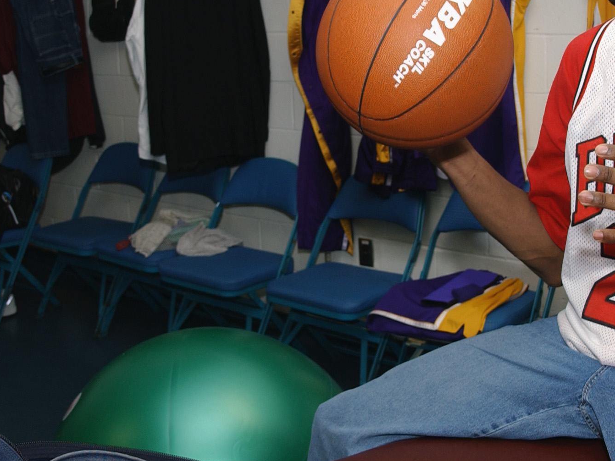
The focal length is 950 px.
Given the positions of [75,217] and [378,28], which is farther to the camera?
[75,217]

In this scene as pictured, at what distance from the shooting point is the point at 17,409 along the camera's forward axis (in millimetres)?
3661

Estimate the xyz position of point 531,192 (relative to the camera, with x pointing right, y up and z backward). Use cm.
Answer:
(44, 8, -184)

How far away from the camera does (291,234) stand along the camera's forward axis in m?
4.05

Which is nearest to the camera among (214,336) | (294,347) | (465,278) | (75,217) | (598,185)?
(598,185)

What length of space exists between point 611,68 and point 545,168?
0.24 meters

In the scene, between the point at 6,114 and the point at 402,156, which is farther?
the point at 6,114

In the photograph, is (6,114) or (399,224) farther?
(6,114)

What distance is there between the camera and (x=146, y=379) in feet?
7.51

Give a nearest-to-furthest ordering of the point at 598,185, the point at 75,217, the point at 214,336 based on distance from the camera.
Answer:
the point at 598,185 → the point at 214,336 → the point at 75,217

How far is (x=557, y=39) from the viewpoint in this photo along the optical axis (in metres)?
3.33

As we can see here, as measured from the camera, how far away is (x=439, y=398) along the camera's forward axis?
168cm

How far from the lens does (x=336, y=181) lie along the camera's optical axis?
13.0 feet

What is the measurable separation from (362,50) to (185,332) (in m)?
1.05

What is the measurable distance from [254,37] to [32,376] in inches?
68.0

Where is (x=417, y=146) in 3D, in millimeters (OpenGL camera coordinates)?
(202, 154, -1733)

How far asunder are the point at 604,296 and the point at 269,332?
2739 millimetres

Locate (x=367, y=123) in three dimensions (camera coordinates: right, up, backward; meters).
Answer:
(0.11, 0.20, -1.76)

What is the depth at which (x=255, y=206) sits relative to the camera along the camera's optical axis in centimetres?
455

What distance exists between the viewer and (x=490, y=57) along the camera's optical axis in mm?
1773

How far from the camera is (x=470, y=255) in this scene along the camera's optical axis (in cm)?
375

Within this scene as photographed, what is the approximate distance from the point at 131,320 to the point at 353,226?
4.18 ft

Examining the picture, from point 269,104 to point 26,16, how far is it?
4.91 feet
